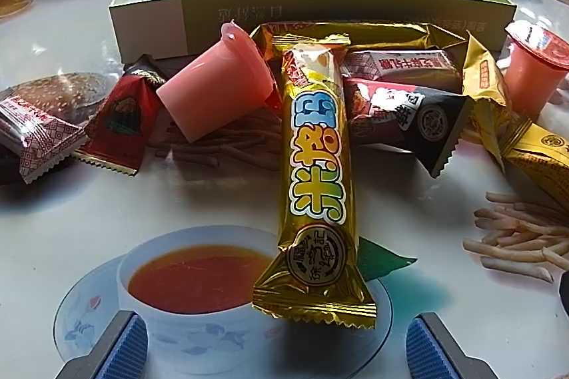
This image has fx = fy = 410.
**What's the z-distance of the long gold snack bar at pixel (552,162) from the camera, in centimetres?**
approximately 14.4 centimetres

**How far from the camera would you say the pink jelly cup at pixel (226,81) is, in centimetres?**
approximately 15.5 centimetres

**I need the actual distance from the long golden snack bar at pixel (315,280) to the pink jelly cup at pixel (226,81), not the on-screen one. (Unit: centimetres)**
approximately 8.6 centimetres

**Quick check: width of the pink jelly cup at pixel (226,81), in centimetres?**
approximately 4.3 centimetres

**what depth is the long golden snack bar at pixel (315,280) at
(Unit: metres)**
approximately 0.119 metres

